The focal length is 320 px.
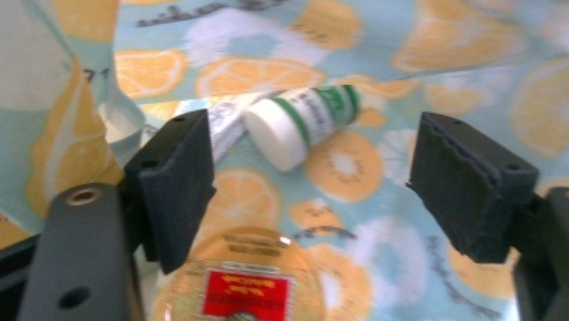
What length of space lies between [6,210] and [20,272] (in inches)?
0.56

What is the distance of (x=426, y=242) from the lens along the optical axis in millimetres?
175

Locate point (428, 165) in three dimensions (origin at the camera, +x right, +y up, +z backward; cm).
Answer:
(4.5, -0.2, -10.1)

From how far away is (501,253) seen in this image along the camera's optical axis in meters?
0.081

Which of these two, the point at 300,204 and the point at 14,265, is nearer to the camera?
the point at 14,265

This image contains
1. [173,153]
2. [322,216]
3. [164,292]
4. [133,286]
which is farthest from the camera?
[322,216]

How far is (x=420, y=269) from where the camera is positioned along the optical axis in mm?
169

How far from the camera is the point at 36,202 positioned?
7.4cm

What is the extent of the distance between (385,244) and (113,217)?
0.474 feet

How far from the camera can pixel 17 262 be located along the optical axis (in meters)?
0.067

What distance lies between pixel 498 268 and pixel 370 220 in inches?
2.83

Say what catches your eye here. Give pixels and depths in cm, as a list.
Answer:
- tube (304, 122): 17.1 cm
- round lid (245, 293): 14.2 cm

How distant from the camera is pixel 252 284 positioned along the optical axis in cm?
14.4

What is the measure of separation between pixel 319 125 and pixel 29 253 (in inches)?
5.30

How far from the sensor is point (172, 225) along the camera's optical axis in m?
0.081

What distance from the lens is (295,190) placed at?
18.7cm

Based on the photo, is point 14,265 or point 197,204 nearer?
point 14,265

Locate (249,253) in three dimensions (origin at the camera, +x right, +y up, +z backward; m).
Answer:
(-0.016, -0.043, -0.150)
